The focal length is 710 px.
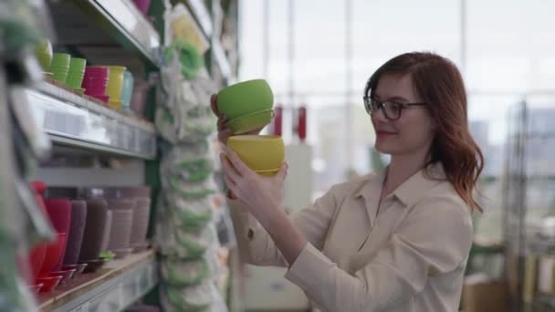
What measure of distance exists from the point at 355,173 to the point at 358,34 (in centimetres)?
288

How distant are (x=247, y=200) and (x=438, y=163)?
0.57 meters

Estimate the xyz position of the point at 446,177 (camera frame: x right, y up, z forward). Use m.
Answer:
(0.39, -0.05, 1.66)

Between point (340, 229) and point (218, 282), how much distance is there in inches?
58.1

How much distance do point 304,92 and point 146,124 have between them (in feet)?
24.8

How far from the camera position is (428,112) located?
1.62 meters

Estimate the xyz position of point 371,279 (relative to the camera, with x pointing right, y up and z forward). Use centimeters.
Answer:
(19, -25, 145)

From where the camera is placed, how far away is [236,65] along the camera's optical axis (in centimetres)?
673

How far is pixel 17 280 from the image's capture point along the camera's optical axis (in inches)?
23.5

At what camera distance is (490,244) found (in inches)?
285

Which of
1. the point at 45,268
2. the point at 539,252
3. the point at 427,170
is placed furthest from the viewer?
the point at 539,252

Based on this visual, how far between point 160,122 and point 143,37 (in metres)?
0.40

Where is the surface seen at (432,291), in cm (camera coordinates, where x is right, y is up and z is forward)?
(34, -30, 157)

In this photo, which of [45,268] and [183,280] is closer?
[45,268]

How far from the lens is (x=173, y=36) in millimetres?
2660

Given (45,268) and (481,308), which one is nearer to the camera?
(45,268)

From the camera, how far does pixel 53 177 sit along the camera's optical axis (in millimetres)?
2320

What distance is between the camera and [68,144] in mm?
1460

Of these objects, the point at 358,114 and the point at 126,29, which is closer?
the point at 126,29

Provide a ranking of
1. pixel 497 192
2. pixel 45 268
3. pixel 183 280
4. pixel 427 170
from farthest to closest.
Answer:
pixel 497 192
pixel 183 280
pixel 427 170
pixel 45 268

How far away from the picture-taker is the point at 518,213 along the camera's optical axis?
6484mm

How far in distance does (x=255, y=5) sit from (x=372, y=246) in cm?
844

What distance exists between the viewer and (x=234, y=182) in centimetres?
136
